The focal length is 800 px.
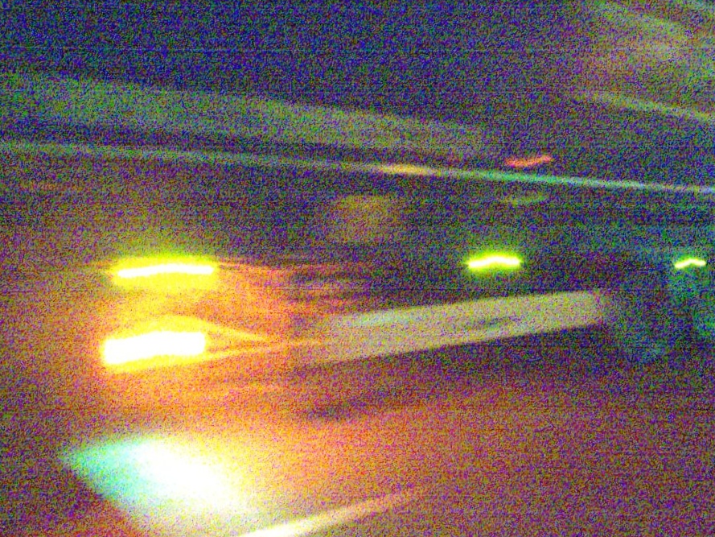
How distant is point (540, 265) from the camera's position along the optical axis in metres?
7.14

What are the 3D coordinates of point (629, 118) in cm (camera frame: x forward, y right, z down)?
(692, 241, -127)

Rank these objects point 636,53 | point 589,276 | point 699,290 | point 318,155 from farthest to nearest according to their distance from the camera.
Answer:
point 699,290 → point 589,276 → point 636,53 → point 318,155

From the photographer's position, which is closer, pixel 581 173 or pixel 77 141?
pixel 77 141

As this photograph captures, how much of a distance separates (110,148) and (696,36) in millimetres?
6056

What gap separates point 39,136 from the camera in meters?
3.79

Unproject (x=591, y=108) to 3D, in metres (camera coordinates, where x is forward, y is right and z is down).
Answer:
(6.62, 1.99, -1.31)

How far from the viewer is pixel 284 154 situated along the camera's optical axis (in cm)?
465

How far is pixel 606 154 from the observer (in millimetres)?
6750

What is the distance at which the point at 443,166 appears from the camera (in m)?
5.45

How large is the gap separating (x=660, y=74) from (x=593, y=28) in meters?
1.08

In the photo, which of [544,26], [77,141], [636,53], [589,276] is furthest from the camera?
[589,276]

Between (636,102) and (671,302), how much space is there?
6.42 feet

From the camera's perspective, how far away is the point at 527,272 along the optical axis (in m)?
7.01

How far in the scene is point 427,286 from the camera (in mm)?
6108

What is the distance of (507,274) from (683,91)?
2.61 m

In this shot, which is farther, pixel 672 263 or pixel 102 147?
pixel 672 263

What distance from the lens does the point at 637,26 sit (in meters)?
6.95

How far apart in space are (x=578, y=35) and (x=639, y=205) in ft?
5.40

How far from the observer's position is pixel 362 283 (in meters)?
5.98

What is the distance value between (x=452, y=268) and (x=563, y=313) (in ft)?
3.94

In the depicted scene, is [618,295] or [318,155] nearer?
[318,155]

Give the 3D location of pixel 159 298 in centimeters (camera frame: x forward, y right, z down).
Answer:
(490, -119, 17)
